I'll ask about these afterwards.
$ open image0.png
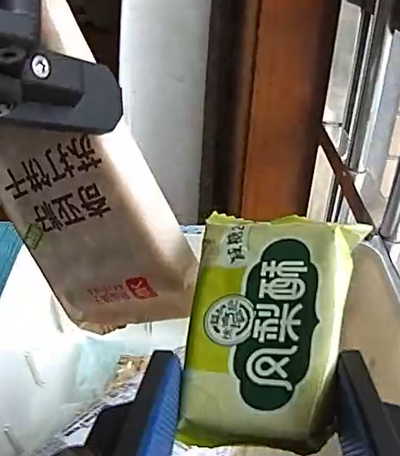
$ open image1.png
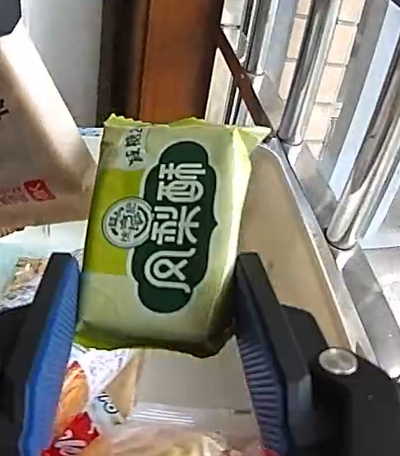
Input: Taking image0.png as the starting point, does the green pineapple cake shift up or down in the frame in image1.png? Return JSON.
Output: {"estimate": "up"}
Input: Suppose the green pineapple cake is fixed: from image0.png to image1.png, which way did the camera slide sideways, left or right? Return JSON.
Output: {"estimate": "right"}
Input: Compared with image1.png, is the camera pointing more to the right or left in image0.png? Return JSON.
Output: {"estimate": "left"}
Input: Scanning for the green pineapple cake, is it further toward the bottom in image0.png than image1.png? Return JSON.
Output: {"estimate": "yes"}
